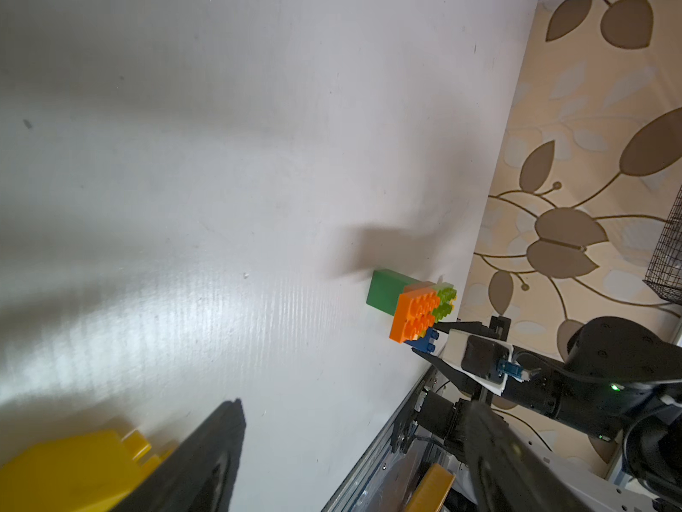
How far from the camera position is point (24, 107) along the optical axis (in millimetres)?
78

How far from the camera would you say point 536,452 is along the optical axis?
0.450 metres

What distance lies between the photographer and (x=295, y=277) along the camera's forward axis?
18.0 centimetres

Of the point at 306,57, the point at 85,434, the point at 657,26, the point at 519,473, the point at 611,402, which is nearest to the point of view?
the point at 519,473

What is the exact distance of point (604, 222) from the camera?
22.61 inches

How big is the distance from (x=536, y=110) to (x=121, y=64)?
0.771m

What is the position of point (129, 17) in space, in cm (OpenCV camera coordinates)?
(-6.4, -6.8, 8.9)

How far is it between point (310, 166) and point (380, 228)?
0.346ft

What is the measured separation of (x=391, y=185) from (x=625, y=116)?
2.053 ft

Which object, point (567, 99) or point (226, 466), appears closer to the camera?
point (226, 466)

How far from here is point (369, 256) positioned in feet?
0.821

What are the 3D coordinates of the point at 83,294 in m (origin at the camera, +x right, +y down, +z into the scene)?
(-0.085, 0.012, 0.099)

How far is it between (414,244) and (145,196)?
0.911ft

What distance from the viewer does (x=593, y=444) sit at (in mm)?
644

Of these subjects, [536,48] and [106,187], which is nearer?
[106,187]

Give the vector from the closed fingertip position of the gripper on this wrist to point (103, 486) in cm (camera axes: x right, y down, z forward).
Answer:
(-8.2, 2.0, 0.1)

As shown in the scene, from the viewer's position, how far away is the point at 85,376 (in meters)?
0.105

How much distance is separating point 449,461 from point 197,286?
3.176 feet

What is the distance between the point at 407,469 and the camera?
646mm

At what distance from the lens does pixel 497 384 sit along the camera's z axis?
270mm

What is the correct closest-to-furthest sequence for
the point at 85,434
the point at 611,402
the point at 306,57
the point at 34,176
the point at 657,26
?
1. the point at 34,176
2. the point at 85,434
3. the point at 306,57
4. the point at 611,402
5. the point at 657,26

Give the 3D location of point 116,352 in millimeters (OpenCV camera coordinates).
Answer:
(-84, 34, 111)

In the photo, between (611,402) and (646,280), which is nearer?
(611,402)

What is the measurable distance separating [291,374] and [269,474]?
0.078 m

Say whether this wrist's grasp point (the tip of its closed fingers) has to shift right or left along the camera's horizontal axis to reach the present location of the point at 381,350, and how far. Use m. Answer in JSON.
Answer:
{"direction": "right", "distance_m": 0.043}

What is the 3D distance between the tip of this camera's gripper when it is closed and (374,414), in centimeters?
31.8

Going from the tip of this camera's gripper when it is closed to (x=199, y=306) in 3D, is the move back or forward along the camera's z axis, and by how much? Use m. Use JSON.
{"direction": "forward", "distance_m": 0.038}
